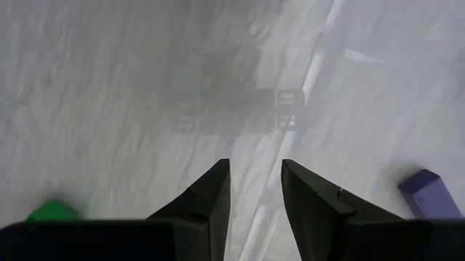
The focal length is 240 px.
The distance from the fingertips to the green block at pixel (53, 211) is 16 cm.
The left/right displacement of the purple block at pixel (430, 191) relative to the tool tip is 13 cm to the right.
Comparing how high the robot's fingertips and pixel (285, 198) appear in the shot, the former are higher.
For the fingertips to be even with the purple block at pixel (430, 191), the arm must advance 5 cm.
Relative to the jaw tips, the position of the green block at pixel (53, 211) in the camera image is lower.
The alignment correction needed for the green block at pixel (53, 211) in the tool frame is 14 cm to the left and 6 cm down.
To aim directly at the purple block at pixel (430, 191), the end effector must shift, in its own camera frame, down.
